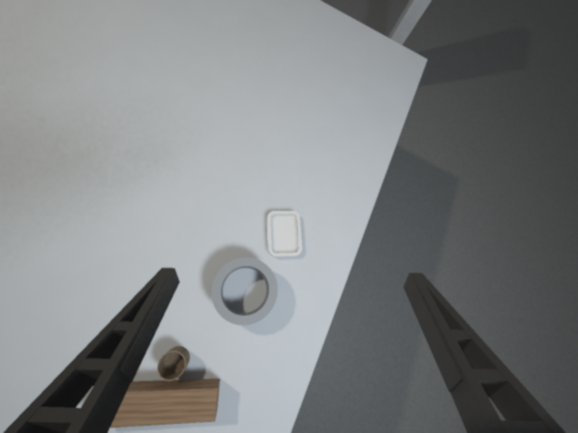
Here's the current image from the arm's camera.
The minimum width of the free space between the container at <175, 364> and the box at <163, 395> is 0.009 m.
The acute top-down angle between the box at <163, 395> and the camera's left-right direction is 1 deg.
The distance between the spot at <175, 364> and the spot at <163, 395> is 0.045 m.
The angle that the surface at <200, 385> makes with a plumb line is 2 deg.
